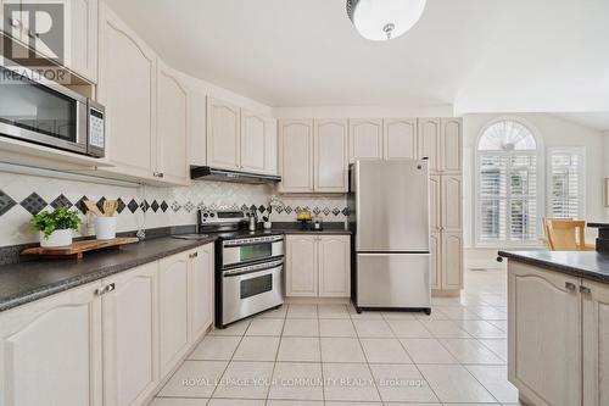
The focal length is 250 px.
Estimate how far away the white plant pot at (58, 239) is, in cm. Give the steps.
Edges: (39, 239), (73, 237)
Actual span ~ 17.8 cm
Apparent span = sqrt((73 - 39)**2 + (239 - 237)**2) = 34 px
Depth = focal length * actual span / apparent span = 250 * 17.8 / 34 = 130.9 cm
